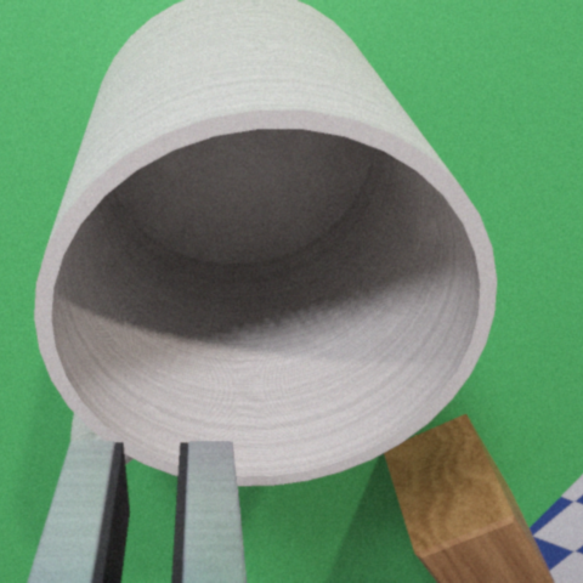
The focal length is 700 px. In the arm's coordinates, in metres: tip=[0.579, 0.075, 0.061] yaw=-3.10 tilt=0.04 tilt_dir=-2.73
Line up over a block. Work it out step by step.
Block: at (462, 509)
Spot straight below the gripper: (169, 192)
Gap right in the picture ≈ 0.100 m
Gap up in the picture ≈ -0.104 m
Picture right, in the arm's axes = (cos(yaw), sin(yaw)) = (cos(-3.10), sin(-3.10)) = (-0.999, -0.042)
Picture up, in the arm's axes = (-sin(yaw), cos(yaw)) = (0.042, -0.999)
Move = gap right * picture right + gap up * picture up = 0.100 * (-0.999, -0.042) + (-0.104) * (0.042, -0.999) = (-0.104, 0.100) m
Target = tip + move = (0.579, 0.075) + (-0.104, 0.100) = (0.475, 0.175) m
Distance to move = sqrt((-0.104)^2 + 0.100^2) = 0.144 m
Lined up before moving (within 0.02 m)? 0.144 >= 0.02, so no
